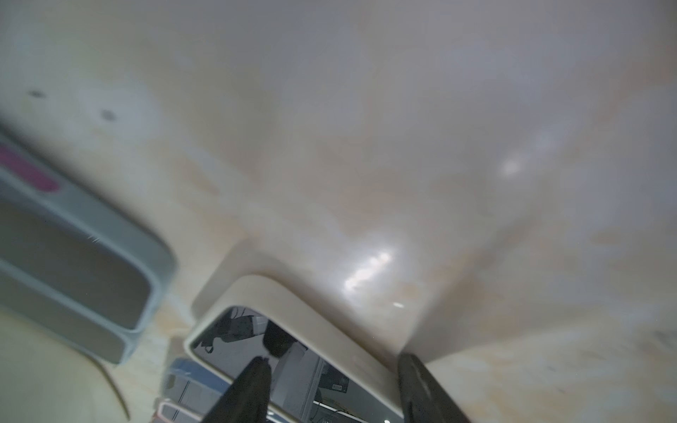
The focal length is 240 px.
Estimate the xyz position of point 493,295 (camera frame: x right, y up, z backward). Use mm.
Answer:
(44, -19, -65)

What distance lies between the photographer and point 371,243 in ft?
0.213

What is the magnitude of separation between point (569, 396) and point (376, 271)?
80mm

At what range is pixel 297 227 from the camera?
0.068 m

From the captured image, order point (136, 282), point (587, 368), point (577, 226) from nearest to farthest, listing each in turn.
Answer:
point (577, 226), point (587, 368), point (136, 282)

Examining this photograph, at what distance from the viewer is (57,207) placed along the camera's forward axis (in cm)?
7.8

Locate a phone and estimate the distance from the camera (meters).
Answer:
(235, 330), 0.088 meters

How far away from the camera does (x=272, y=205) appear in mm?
66

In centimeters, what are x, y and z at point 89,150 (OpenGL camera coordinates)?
(-7.3, 2.0, -7.1)

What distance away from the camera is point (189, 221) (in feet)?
0.256

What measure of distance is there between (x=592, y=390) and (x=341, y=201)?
100 mm

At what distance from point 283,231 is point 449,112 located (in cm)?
5.0

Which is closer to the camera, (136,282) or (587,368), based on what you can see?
(587,368)

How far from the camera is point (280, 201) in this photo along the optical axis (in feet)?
0.212

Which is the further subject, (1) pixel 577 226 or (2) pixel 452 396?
(2) pixel 452 396

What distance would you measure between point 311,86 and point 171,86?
3.3 centimetres

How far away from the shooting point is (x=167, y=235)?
0.280 ft

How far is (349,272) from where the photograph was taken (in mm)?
73
